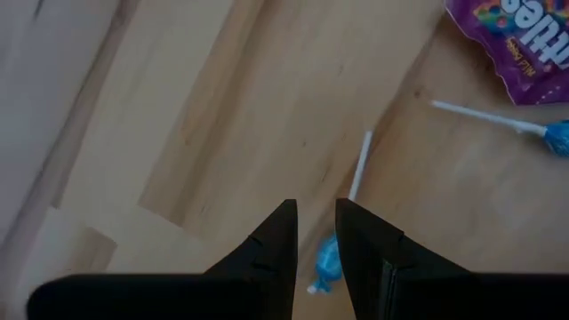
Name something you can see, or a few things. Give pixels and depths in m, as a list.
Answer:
- purple packet (520, 40): 0.124 m

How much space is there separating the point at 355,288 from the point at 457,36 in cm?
12.6

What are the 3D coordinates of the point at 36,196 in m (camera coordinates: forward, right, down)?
(0.162, -0.143, 0.019)

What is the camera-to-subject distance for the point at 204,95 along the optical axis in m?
0.148

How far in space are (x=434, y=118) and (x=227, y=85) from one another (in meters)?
0.105

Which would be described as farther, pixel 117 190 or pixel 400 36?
pixel 117 190

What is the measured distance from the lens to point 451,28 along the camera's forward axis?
135 mm

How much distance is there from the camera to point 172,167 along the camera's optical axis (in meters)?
0.155

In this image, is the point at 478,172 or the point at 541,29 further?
the point at 478,172

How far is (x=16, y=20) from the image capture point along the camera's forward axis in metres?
0.148

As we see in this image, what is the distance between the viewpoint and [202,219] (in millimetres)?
158

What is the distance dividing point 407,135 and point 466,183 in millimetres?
40

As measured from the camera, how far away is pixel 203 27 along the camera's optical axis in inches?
5.61

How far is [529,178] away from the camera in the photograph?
14.4cm

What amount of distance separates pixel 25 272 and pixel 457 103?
0.852 feet

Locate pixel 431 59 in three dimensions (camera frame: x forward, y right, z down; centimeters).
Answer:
(13.8, 7.0, -5.0)

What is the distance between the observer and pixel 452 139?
0.143m
